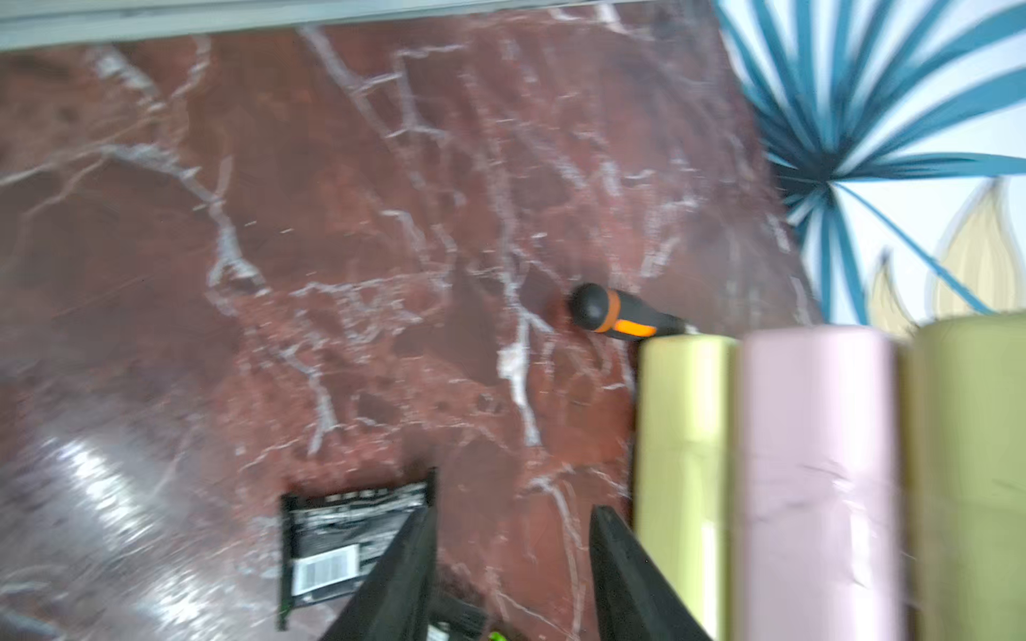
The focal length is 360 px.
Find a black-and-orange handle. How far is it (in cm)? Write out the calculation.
Pixel: (611, 312)
Opposite edges: (620, 338), (633, 296)
Size in the image = sqrt((633 - 620)**2 + (338 - 296)**2) = 44 px
True size ~ 3.1 cm
Distance = focal length * true size / size in the image = 360 * 3.1 / 44 = 25.4 cm
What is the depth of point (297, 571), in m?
0.17
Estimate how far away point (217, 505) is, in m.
0.16
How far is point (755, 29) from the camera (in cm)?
42.3
